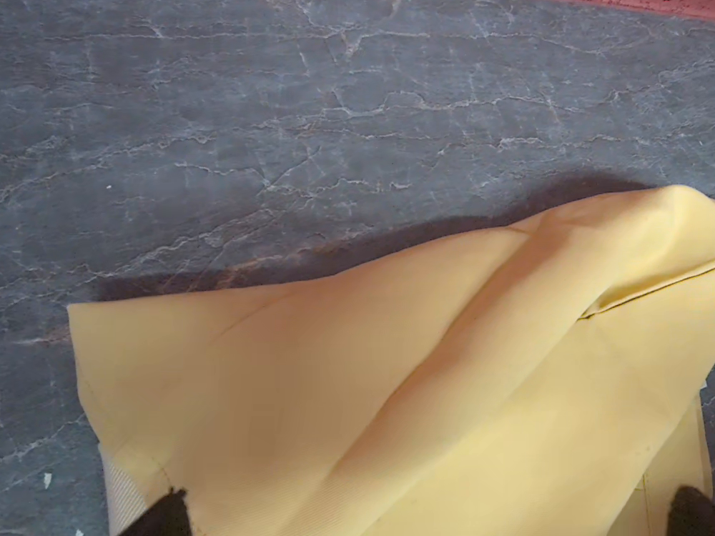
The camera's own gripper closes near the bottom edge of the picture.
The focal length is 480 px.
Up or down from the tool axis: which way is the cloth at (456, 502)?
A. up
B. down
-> B. down
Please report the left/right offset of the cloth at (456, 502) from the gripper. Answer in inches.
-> Right 0.6 inches.
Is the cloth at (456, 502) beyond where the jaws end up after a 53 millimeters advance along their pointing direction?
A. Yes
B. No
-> A. Yes
